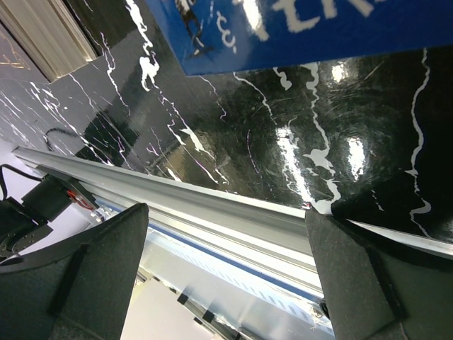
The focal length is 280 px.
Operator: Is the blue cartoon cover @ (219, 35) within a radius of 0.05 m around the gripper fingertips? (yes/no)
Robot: no
